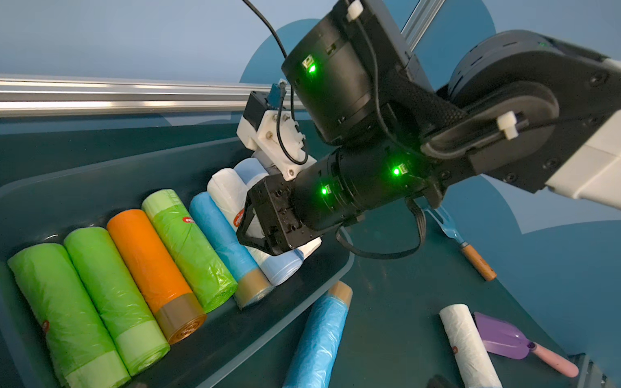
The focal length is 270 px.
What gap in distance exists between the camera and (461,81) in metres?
0.176

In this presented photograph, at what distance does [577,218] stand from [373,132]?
0.582 meters

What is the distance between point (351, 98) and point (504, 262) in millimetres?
643

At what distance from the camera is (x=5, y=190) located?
219 millimetres

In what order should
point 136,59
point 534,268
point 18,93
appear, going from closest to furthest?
point 18,93 < point 136,59 < point 534,268

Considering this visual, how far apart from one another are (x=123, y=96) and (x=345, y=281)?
0.399 metres

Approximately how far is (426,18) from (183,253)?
0.678 meters

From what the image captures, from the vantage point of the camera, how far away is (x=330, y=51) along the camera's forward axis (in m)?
0.164

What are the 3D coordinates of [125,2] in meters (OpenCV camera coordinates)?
(-0.225, -0.215, 0.338)

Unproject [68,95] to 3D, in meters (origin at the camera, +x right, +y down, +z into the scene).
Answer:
(-0.294, -0.111, 0.319)

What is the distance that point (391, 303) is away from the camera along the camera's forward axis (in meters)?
0.434

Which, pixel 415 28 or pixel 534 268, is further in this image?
pixel 415 28

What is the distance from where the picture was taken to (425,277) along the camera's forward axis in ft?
1.671

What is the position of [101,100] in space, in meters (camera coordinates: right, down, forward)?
(-0.273, -0.112, 0.345)

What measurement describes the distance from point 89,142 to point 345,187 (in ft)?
1.224

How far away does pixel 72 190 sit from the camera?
26.4 cm

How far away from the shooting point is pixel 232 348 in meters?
0.268

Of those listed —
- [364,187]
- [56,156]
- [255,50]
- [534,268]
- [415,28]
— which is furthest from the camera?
[415,28]

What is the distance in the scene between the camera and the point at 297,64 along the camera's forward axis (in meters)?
0.171

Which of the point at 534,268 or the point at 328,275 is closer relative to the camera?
the point at 328,275

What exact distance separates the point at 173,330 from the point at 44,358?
0.316 feet

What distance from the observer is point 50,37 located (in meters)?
0.310

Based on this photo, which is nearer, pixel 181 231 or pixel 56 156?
pixel 181 231
